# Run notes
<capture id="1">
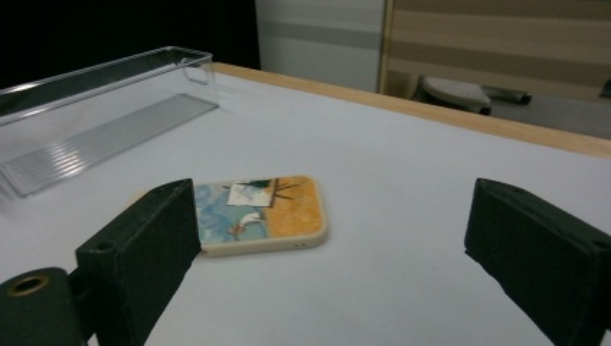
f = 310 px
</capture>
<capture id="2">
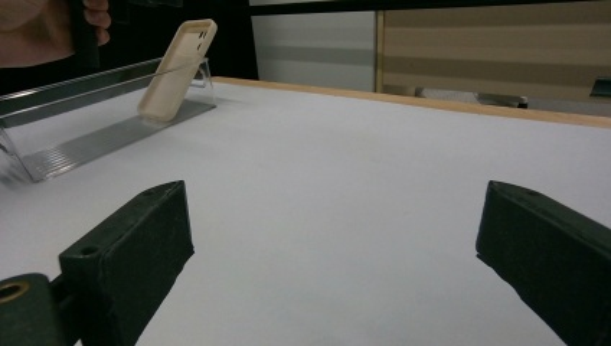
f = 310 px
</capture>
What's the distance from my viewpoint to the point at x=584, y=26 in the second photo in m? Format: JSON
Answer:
{"answer_m": 1.047}
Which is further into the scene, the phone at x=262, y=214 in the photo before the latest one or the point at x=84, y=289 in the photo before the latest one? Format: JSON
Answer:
{"answer": "phone at x=262, y=214 in the photo before the latest one"}
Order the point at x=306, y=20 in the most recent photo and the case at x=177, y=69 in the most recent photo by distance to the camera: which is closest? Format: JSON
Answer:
{"answer": "case at x=177, y=69 in the most recent photo"}
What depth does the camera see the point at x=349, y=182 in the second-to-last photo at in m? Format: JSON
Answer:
{"answer_m": 0.301}
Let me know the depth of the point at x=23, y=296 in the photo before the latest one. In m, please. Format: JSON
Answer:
{"answer_m": 0.055}
